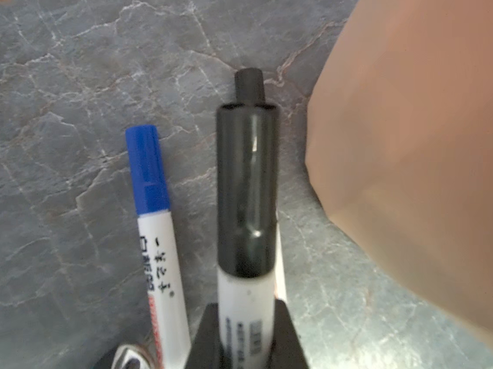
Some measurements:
After rotating the photo 90 degrees counterclockwise, is the black cap at [248, 79] lower or higher than the blue cap at [142, 135]?
[A] lower
[B] higher
[B] higher

Sweeping the gripper from the image's left edge toward its right edge, which object does it meet first, the blue cap at [142, 135] or the black cap at [248, 79]?
[A] the black cap
[B] the blue cap
[B] the blue cap

